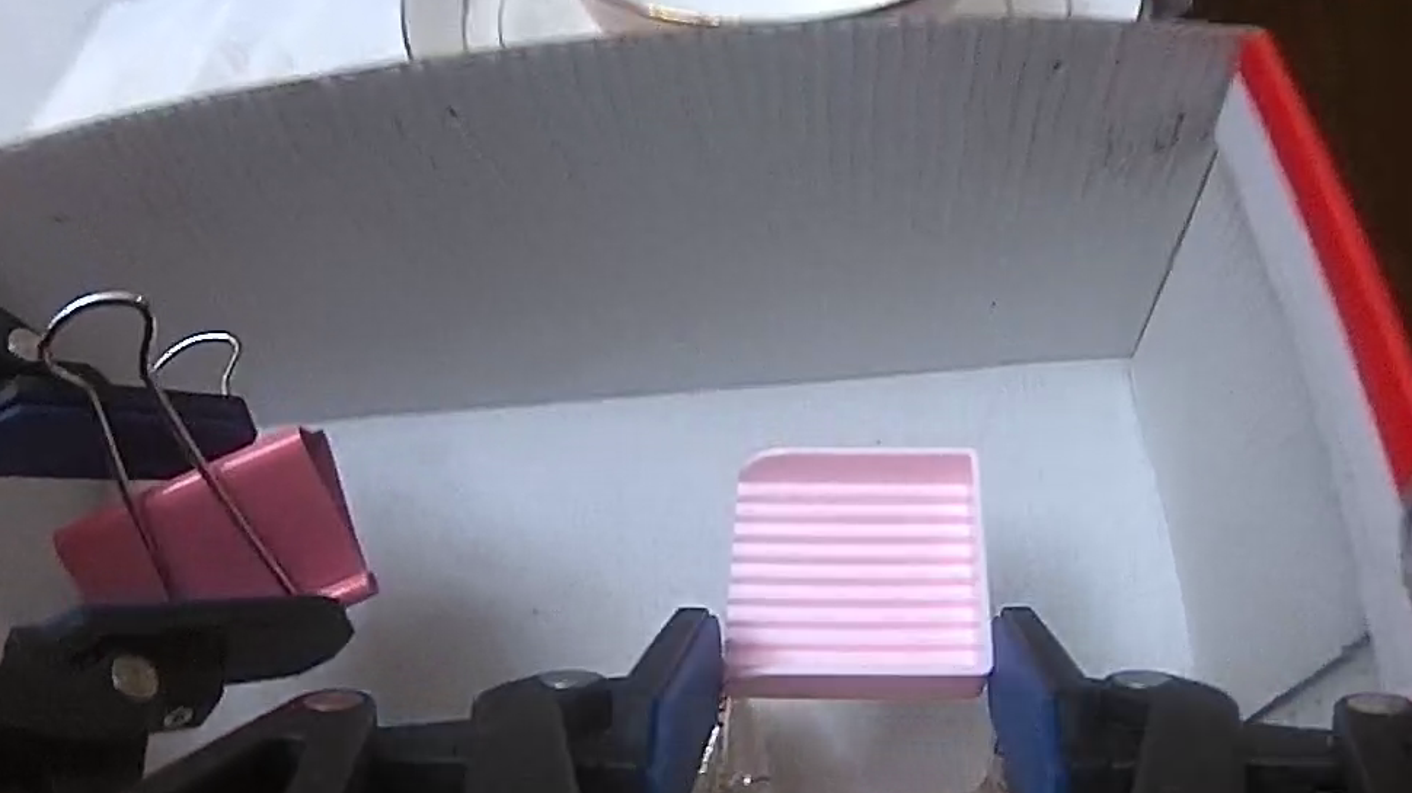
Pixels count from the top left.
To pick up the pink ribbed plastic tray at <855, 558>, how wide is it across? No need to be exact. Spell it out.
Four centimetres
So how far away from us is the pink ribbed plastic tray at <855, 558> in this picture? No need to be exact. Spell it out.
Sixteen centimetres
